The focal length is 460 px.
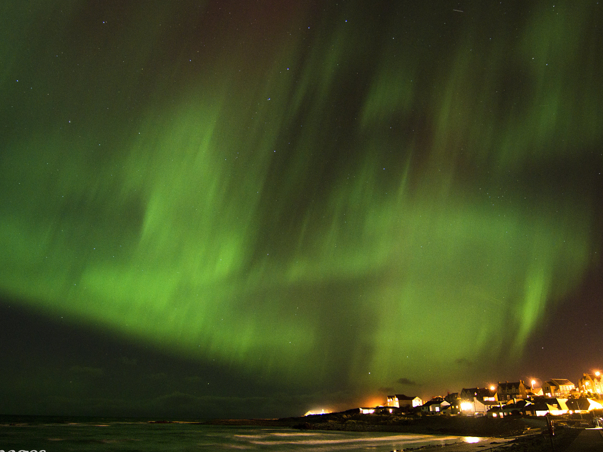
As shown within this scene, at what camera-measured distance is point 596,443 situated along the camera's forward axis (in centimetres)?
2989

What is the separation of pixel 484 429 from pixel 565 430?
2900 cm

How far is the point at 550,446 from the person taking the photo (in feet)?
108

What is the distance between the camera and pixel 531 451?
1289 inches

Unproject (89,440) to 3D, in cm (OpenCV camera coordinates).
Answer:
(-2981, 3012, 6434)

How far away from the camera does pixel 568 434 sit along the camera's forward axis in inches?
1672

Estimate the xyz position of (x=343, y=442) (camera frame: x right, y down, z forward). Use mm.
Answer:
(5612, 29563, 63797)

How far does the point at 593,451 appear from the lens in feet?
83.7

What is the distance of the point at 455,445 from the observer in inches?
1992

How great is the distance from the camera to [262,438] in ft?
239

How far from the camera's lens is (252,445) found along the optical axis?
60.0m

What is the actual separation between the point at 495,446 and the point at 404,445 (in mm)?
12448

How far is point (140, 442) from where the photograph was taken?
65721mm

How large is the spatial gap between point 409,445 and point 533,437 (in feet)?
43.1

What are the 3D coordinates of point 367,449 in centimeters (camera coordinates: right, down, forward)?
(707, 2412, 5048)
